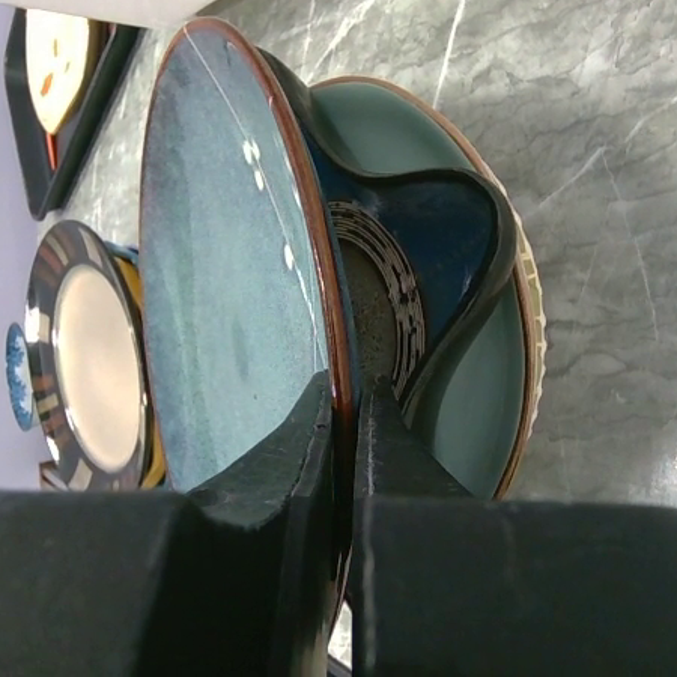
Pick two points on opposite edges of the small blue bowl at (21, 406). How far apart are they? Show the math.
Actual size ≈ 11.8 cm
Edge pixels: (10, 325), (27, 429)
Size in pixels = √((27 - 10)² + (429 - 325)²) = 105 px
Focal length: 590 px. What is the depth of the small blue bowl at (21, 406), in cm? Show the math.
Depth = focal length × actual size / size in pixels = 590 × 11.8 / 105 = 66.3 cm
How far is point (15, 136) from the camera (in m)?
0.711
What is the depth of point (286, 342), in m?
0.194
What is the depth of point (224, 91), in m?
0.186
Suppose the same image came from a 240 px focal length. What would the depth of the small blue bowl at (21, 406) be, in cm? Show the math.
Depth = focal length × actual size / size in pixels = 240 × 11.8 / 105 = 27.0 cm
